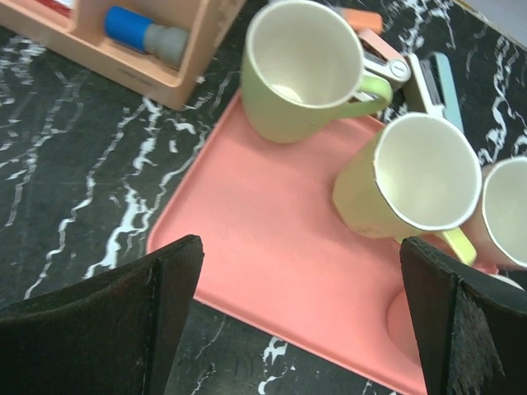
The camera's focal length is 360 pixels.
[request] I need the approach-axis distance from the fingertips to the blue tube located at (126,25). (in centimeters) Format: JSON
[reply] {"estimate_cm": 20.9}
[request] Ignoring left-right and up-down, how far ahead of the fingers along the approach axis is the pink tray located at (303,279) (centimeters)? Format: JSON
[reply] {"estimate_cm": 6.5}
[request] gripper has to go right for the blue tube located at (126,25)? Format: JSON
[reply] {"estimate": false}
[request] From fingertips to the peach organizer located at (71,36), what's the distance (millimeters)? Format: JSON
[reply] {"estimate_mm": 244}
